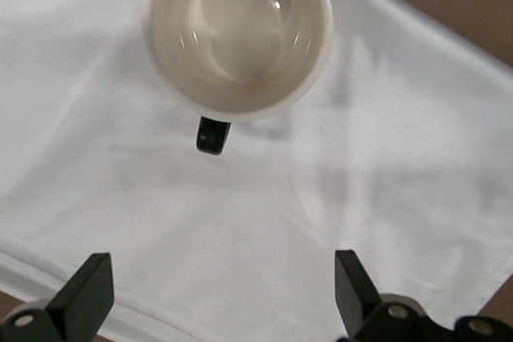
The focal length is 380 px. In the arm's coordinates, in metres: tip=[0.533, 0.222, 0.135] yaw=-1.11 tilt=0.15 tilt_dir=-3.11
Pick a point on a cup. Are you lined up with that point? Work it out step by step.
Cup: pixel (237, 10)
Spot straight below the gripper: (244, 152)
Gap right in the image ≈ -0.004 m
Gap up in the image ≈ 0.107 m
Image right, in the arm's axes = (cos(yaw), sin(yaw)) = (cos(-1.11), sin(-1.11)) = (0.445, -0.896)
Image up, in the arm's axes = (-sin(yaw), cos(yaw)) = (0.896, 0.445)
Move = gap right * image right + gap up * image up = -0.004 * (0.445, -0.896) + 0.107 * (0.896, 0.445) = (0.094, 0.051) m
New position = tip + move = (0.533, 0.222) + (0.094, 0.051) = (0.627, 0.273) m
Distance to move = sqrt(0.094^2 + 0.051^2) = 0.107 m
Lined up (within 0.02 m)? 0.107 >= 0.02, so no
